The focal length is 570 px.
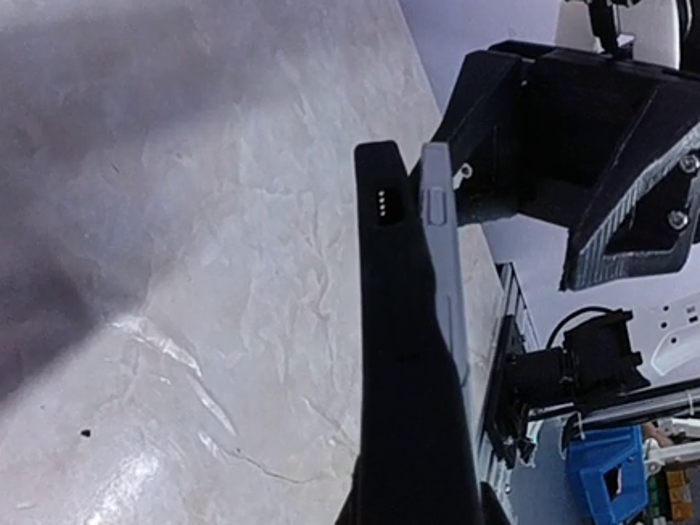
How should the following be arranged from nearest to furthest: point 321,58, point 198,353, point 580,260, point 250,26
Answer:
point 580,260, point 198,353, point 250,26, point 321,58

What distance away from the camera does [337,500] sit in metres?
0.271

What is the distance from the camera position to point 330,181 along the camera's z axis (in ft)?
1.138

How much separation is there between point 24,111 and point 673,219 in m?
0.220

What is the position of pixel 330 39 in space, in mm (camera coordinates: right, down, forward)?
(-16, -161, 392)

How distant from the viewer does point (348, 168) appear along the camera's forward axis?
0.372 m

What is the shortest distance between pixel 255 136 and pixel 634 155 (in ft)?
0.630

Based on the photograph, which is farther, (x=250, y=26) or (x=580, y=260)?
(x=250, y=26)

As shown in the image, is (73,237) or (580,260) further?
(73,237)

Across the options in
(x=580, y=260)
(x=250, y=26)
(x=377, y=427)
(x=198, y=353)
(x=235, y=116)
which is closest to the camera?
(x=377, y=427)

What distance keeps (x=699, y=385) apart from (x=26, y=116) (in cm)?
88.2

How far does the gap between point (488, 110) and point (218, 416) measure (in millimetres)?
153

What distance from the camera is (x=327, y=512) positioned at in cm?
26.0

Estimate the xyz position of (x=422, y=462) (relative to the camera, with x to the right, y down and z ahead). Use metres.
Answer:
(0.008, 0.024, 0.066)

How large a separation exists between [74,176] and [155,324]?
2.33 inches

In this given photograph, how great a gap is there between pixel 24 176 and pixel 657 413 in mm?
871

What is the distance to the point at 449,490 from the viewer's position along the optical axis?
0.063 meters

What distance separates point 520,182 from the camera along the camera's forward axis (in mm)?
205

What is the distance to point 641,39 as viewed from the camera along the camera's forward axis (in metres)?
0.179

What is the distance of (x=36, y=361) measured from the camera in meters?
0.151

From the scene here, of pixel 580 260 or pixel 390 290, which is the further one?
pixel 580 260

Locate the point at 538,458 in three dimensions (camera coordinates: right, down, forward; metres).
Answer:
(0.227, 0.245, 0.649)

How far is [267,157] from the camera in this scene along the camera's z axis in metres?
0.289
